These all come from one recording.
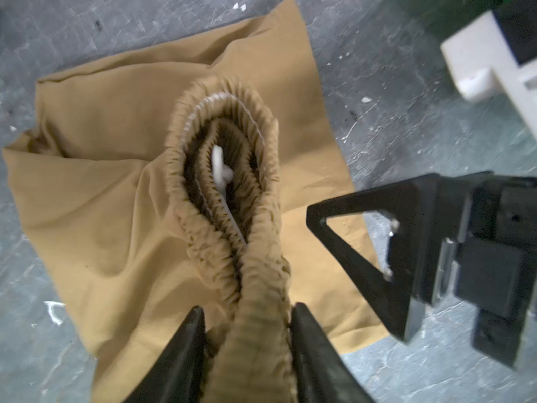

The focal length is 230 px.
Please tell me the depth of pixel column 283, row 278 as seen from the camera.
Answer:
roughly 3.5 inches
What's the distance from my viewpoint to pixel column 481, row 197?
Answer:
roughly 3.7 inches
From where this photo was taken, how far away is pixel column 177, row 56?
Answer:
roughly 7.8 inches
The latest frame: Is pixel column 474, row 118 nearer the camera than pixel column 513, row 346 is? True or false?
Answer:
false
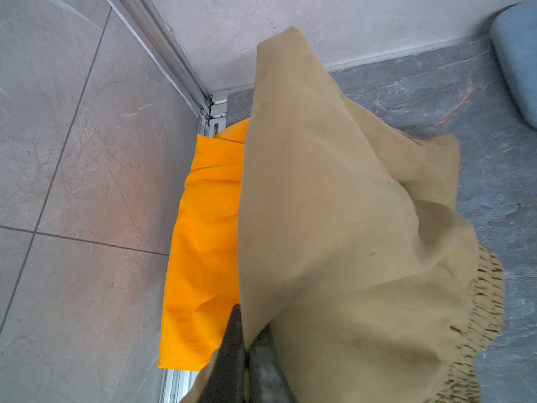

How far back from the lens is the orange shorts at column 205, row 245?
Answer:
roughly 11.7 inches
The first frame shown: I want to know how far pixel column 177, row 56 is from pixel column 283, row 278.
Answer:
roughly 8.3 inches
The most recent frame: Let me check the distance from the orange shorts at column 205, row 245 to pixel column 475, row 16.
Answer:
roughly 17.7 inches
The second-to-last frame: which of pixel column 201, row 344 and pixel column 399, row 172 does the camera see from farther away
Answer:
pixel column 399, row 172
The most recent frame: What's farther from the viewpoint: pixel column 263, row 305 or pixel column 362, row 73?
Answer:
pixel column 362, row 73
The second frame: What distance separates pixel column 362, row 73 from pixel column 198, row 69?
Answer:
roughly 10.7 inches
